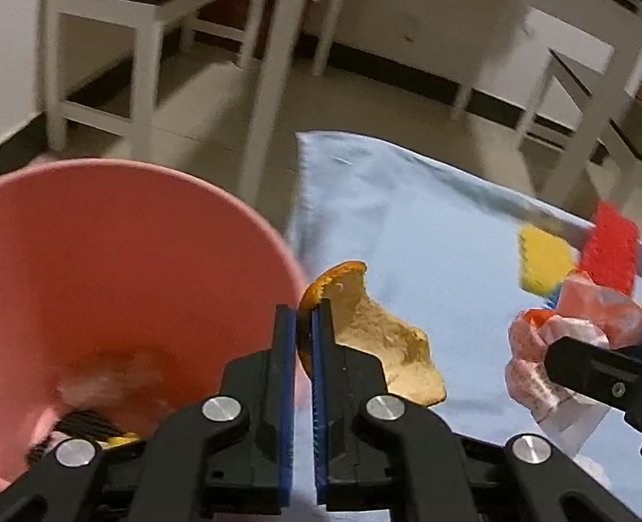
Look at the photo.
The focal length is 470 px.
How far does the orange peel at (x=381, y=342) lie from the point of view of this shot? If it isn't there, say n/a. Answer: 15.1 cm
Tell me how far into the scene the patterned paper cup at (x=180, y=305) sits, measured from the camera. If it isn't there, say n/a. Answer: n/a
